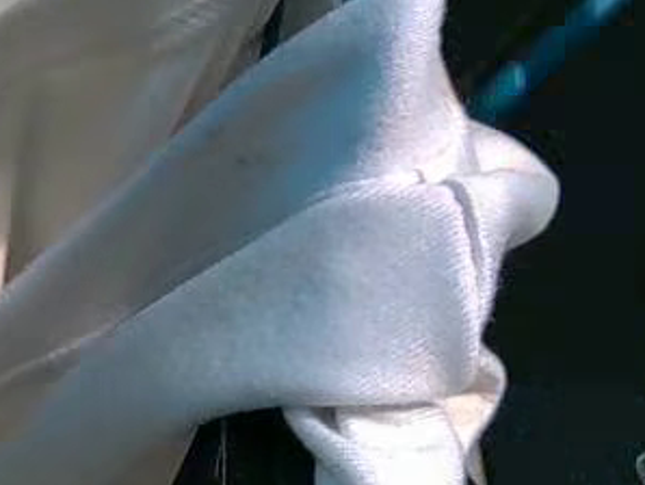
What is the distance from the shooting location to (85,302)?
120 mm

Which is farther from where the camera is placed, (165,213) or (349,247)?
(165,213)

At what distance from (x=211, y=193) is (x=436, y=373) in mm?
39

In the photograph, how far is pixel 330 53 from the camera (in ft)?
0.273

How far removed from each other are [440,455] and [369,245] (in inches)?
0.70

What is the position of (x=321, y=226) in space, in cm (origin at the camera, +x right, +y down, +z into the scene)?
(0.0, -0.1, 7.6)

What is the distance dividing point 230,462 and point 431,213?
26mm

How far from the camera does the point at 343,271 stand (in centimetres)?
7.4

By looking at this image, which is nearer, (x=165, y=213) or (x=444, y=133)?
(x=444, y=133)

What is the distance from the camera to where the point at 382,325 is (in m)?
0.072

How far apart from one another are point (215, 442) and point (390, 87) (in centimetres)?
3.5

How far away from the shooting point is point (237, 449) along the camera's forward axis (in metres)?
0.074

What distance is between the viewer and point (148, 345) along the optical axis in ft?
0.283

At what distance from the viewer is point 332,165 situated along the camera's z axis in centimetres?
8.3

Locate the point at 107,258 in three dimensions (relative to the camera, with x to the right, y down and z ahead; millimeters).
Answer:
(-29, 2, 115)

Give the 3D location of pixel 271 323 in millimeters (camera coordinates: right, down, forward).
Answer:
(-5, 7, 77)

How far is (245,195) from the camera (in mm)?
95

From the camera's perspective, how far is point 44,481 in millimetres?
111
